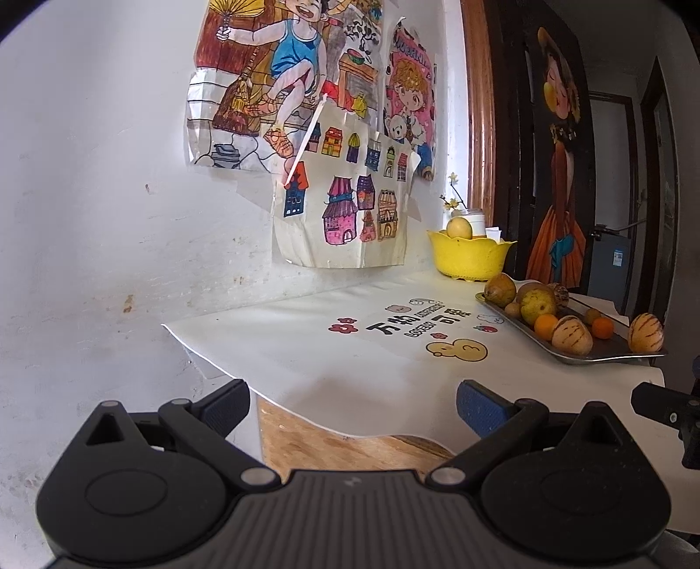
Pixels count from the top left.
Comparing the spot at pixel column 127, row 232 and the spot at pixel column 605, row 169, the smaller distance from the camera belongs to the spot at pixel column 127, row 232.
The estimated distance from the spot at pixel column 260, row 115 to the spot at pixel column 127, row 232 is 22.2 cm.
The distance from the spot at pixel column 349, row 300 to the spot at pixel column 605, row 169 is 259.4 cm.
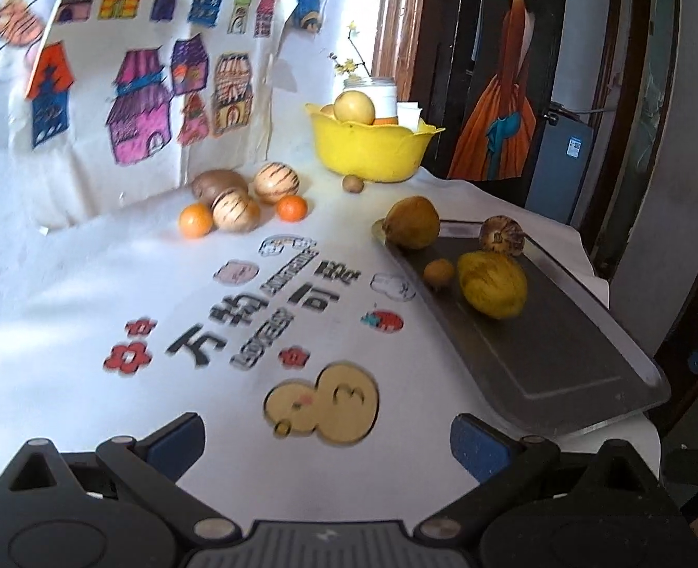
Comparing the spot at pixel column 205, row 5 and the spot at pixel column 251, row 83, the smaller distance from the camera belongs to the spot at pixel column 205, row 5.
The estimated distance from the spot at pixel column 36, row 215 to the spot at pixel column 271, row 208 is 26.8 cm.
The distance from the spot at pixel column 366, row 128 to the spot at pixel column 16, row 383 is 48.0 cm.
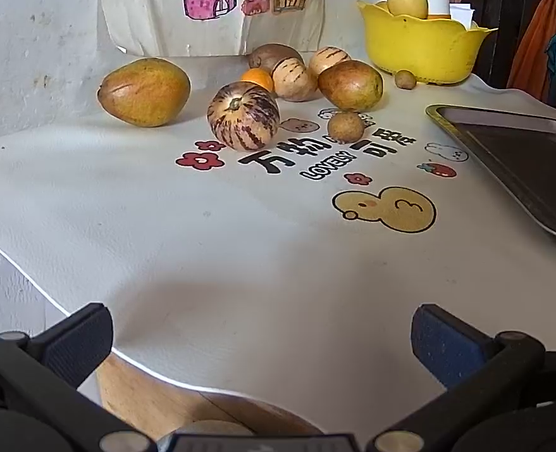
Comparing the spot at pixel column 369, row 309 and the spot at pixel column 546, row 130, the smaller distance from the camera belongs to the spot at pixel column 369, row 309.
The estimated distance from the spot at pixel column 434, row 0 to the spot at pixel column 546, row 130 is 24.9 cm.
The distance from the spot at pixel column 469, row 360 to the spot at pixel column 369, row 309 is 8.9 cm.
